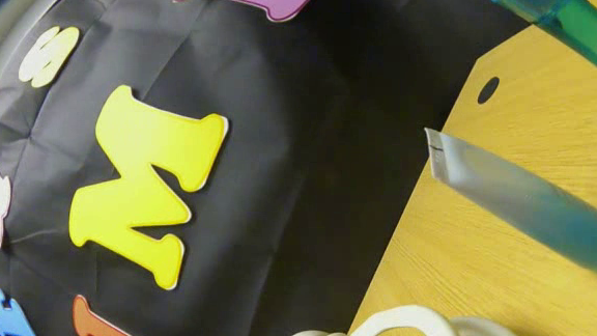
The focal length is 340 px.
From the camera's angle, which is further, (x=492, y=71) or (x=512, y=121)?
(x=492, y=71)

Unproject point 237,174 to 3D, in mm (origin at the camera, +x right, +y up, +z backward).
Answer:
(-101, -9, -541)

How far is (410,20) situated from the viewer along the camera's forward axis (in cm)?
53.1

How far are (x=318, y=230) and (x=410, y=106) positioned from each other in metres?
0.28

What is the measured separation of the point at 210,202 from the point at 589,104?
536mm

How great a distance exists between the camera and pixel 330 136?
1.733ft

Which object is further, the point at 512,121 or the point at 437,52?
the point at 437,52

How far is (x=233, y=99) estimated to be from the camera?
1.823 feet

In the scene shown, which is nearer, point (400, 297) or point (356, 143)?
point (400, 297)

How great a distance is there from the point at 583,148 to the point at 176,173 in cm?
56.8

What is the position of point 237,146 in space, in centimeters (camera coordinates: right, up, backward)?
(-10.2, 4.2, -54.5)

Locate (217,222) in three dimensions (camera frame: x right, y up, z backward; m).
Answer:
(-0.140, -0.094, -0.539)

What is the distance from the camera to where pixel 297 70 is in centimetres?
54.5

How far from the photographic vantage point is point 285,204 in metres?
0.53

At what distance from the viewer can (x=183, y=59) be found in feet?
1.91

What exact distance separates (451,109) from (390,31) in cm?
19.7

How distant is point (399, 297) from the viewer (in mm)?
390

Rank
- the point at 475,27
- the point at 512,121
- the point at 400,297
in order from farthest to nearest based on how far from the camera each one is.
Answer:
the point at 475,27, the point at 400,297, the point at 512,121

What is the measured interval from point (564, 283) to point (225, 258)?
494 millimetres

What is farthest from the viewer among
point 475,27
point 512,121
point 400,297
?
point 475,27

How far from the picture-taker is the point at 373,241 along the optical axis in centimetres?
51.3

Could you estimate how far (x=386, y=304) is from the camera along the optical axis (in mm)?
422

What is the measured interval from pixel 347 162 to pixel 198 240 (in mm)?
291
